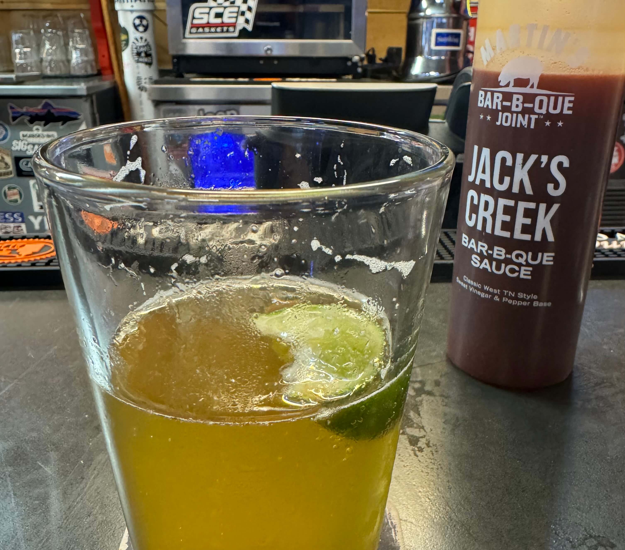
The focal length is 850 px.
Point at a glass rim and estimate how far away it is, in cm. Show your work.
Location: (236, 196)
Opposite edges: (32, 165), (454, 162)
Apparent span = √((454 - 32)² + (165 - 162)²) = 422 px
Real span ≈ 9.3 cm
Distance from the camera = focal length × real span / apparent span = 850 × 9.3 / 422 = 18.7 cm
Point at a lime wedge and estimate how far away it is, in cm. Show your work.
Location: (325, 350)
Opposite edges: (256, 327), (382, 365)
Apparent span = √((382 - 256)² + (365 - 327)²) = 132 px
Real span ≈ 3.1 cm
Distance from the camera = focal length × real span / apparent span = 850 × 3.1 / 132 = 20.0 cm
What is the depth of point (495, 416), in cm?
23.1
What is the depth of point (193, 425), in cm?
19.4
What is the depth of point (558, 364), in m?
0.237
